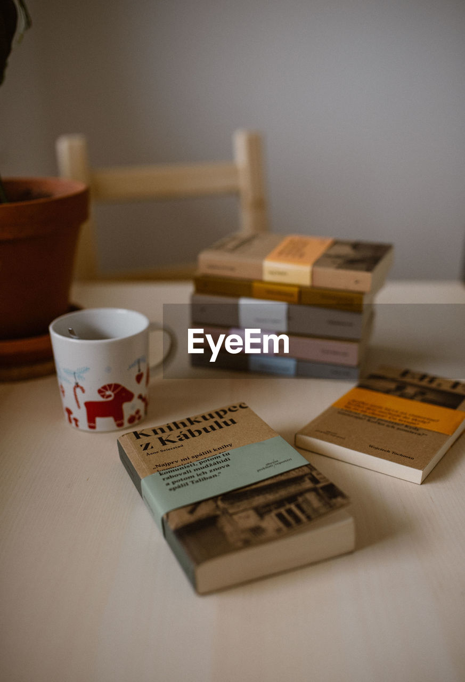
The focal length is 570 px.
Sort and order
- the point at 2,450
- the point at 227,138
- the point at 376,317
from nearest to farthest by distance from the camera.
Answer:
the point at 2,450
the point at 376,317
the point at 227,138

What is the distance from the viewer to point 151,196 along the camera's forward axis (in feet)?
3.61

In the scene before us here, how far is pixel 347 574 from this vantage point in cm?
39

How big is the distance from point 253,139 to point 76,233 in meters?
0.55

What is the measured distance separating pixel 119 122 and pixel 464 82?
1.17 m

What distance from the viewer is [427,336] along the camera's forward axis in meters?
0.81

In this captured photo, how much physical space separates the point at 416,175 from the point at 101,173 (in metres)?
1.34

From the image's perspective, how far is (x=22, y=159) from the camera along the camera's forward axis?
5.41ft

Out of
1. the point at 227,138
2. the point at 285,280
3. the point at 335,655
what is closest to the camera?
the point at 335,655

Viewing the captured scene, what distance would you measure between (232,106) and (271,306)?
1.46 meters

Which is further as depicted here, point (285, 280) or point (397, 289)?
point (397, 289)

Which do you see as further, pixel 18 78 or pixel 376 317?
pixel 18 78

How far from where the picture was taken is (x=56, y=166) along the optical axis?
1859 mm

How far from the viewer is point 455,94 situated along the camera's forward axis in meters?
1.92

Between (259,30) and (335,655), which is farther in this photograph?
(259,30)

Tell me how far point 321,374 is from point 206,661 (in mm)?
394

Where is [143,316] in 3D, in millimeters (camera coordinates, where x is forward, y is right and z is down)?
(598, -94, -26)

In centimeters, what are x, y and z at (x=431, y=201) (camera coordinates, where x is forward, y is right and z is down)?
(206, 73, -51)

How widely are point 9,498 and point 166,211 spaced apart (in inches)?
63.5

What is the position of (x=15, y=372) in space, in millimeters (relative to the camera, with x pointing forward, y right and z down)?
(678, -260, 37)

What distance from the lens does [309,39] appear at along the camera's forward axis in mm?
1854

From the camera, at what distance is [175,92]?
1.87 meters

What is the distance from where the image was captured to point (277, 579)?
0.39 m
